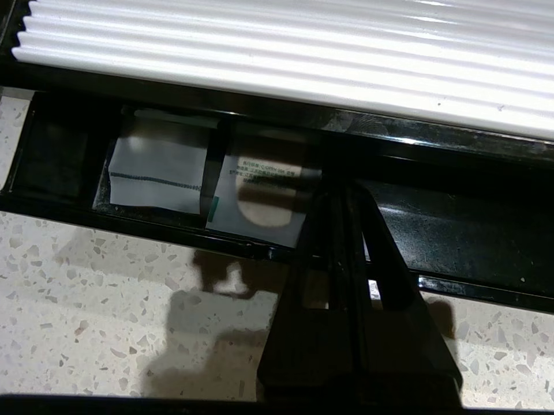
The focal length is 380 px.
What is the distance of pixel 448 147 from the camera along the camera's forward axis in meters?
0.09

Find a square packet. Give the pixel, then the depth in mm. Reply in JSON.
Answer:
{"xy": [264, 202], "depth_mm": 151}

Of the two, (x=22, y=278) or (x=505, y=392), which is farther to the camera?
(x=22, y=278)

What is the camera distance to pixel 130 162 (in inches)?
6.02

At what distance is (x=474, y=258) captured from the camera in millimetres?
135

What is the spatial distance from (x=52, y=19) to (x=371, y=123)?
0.301 feet

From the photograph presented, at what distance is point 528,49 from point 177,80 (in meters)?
0.09

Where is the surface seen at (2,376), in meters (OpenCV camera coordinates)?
(-0.111, 0.069, 0.162)

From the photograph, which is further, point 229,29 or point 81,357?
point 81,357

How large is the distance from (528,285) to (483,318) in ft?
0.07

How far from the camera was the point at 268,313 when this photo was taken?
15.3 cm

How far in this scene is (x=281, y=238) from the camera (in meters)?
0.15

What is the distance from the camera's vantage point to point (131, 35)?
0.343ft

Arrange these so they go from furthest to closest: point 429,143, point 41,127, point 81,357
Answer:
1. point 81,357
2. point 41,127
3. point 429,143

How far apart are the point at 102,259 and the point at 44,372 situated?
5.0cm

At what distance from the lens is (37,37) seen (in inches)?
4.26

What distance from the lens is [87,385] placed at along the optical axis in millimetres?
156

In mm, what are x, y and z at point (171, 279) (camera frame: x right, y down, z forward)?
(-43, 30, 160)
